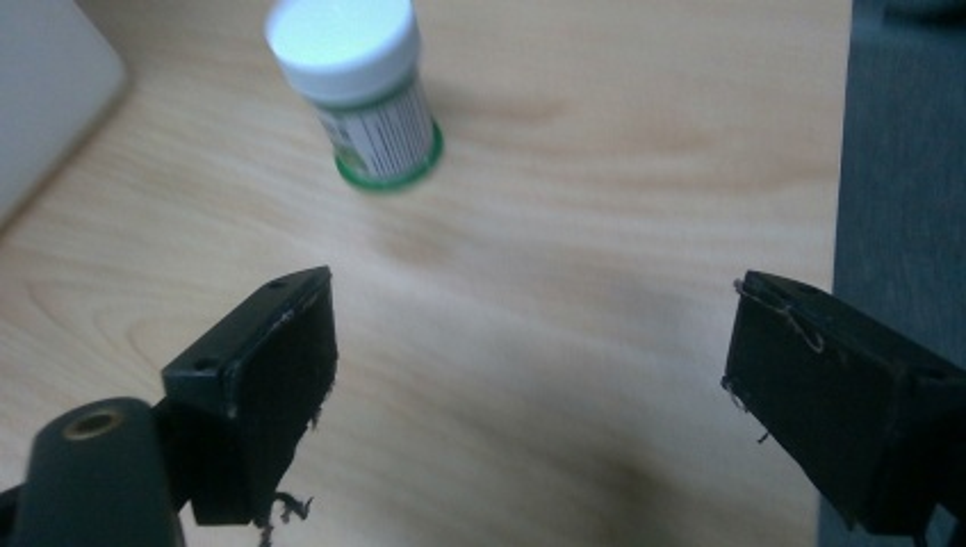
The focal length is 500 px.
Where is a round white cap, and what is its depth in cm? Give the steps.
Pixel: (342, 42)
Edges: (274, 52), (418, 52)
Span in pixels = 418 − 274 = 144 px
Real span ≈ 3.8 cm
Depth = focal length × real span ÷ span in pixels = 500 × 3.8 ÷ 144 = 13.2 cm
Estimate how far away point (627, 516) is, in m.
0.12
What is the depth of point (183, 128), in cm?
19.8
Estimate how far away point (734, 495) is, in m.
0.12
